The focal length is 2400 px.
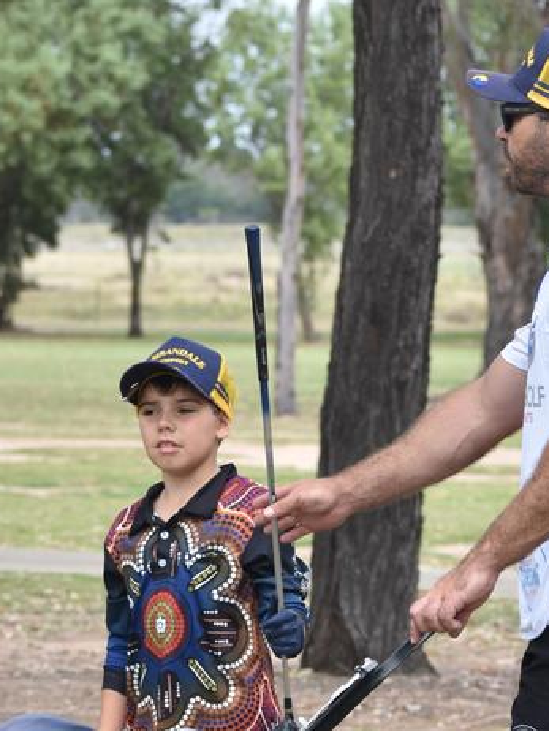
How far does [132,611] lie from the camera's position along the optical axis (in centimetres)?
488

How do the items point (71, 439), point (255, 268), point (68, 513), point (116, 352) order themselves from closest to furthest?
point (255, 268) → point (68, 513) → point (71, 439) → point (116, 352)

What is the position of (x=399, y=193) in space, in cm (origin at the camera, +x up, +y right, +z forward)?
(81, 59, 1142)

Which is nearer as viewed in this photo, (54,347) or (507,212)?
(507,212)

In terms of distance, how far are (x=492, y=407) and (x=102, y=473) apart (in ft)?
62.0

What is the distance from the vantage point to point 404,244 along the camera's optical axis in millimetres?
11387

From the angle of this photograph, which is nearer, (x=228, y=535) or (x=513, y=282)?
(x=228, y=535)

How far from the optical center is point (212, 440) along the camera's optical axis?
485 cm

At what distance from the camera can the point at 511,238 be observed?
3433cm

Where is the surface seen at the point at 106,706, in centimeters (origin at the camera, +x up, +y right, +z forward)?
(-69, -34, 485)

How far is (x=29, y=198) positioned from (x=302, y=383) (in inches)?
1096

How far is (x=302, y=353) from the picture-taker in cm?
6556

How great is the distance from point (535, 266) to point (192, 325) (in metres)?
45.1

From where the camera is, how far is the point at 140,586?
4847 millimetres

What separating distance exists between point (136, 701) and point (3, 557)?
445 inches

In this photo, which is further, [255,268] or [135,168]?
[135,168]

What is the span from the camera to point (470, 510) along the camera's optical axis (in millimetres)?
20559

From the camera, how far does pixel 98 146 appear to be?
73.6 metres

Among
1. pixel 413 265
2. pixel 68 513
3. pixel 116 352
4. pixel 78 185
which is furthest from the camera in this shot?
pixel 78 185

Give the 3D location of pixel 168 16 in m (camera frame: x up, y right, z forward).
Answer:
(11.03, -3.36, 76.46)

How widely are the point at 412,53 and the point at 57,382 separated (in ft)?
110

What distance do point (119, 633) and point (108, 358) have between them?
52.4 meters

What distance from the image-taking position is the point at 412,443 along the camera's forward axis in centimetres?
486
